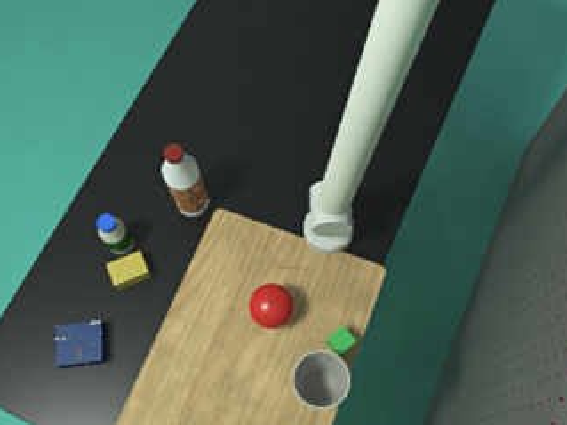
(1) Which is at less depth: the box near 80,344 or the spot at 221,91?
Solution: the box near 80,344
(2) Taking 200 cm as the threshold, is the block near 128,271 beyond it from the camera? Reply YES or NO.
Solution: NO
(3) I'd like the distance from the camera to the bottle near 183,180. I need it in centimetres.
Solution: 103.0 cm
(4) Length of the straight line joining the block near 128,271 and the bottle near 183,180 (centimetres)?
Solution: 20.1 cm
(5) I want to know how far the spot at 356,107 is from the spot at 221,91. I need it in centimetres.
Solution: 59.3 cm
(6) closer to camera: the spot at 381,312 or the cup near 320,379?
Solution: the cup near 320,379
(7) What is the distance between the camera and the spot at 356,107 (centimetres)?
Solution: 72.6 cm
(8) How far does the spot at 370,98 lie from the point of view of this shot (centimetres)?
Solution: 69.6 cm
